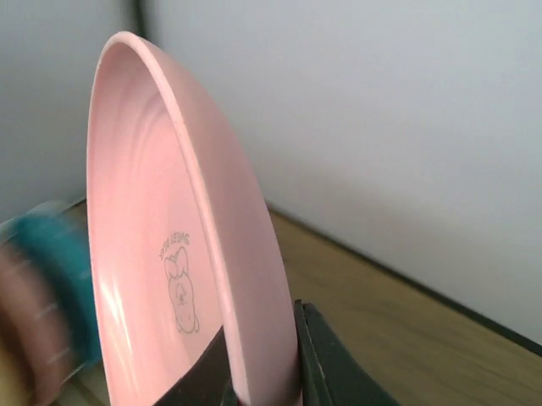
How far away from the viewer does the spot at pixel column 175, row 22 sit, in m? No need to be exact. About 0.61 m.
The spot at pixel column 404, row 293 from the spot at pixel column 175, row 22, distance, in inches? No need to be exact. About 25 in.
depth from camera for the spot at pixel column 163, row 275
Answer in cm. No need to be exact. About 17 cm.
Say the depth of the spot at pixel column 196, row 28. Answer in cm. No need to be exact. About 59 cm.
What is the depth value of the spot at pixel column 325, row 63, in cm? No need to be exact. About 49 cm.
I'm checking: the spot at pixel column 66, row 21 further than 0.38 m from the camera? Yes.
